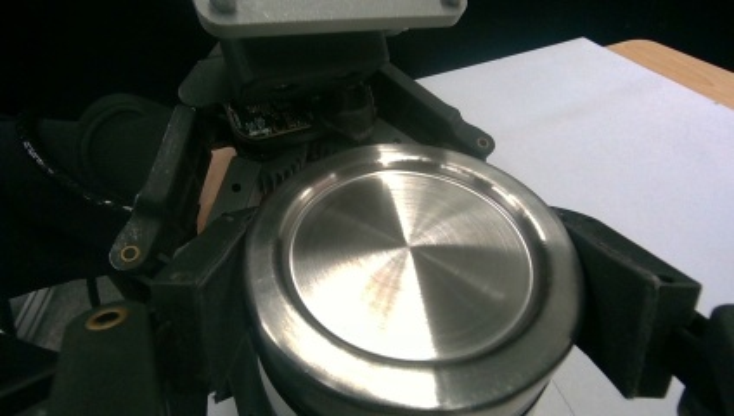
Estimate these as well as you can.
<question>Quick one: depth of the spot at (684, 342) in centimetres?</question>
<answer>roughly 6.1 centimeters</answer>
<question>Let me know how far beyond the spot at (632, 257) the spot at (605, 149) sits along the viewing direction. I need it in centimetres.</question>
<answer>roughly 27.4 centimeters</answer>
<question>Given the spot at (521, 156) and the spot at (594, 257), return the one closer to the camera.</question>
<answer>the spot at (594, 257)</answer>
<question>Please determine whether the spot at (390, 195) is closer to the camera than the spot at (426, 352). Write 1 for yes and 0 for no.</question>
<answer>0</answer>
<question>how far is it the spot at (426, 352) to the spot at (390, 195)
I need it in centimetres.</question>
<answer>roughly 3.4 centimeters</answer>
